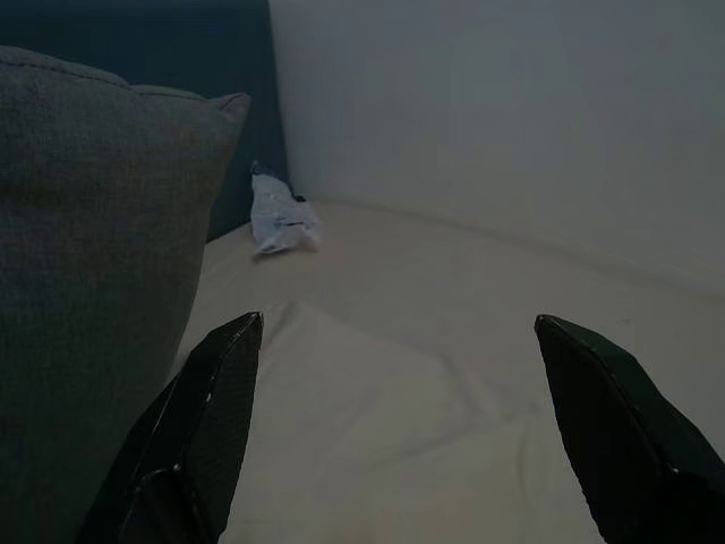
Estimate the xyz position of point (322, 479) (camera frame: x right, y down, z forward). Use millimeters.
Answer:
(-31, 175, 375)

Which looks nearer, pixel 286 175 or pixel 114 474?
pixel 114 474

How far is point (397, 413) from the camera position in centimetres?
45.2

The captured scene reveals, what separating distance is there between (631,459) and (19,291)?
0.662 ft

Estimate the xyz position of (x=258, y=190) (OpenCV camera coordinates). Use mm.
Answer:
(-212, -154, 963)

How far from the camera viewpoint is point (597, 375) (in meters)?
0.084

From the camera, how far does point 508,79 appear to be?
2.642 ft

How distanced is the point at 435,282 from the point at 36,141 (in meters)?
0.688

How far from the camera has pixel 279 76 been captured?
1.004 meters

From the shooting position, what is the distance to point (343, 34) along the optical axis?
89.3 cm

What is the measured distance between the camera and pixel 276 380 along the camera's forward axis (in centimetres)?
48.4

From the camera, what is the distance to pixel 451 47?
0.821 m

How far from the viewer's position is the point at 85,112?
190mm

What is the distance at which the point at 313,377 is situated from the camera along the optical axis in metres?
0.492

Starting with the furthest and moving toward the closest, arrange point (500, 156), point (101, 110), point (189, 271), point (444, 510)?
point (500, 156) → point (444, 510) → point (189, 271) → point (101, 110)

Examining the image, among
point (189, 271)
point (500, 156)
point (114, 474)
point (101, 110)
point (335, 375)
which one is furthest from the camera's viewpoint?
point (500, 156)

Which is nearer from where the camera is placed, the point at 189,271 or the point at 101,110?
the point at 101,110

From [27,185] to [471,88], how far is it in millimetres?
795

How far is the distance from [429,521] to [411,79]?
2.489 feet

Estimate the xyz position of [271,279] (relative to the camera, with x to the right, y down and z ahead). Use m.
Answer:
(-0.159, 0.025, 0.821)

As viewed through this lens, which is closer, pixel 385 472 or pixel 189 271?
pixel 189 271

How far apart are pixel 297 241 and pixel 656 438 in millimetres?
849

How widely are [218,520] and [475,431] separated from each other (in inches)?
15.73
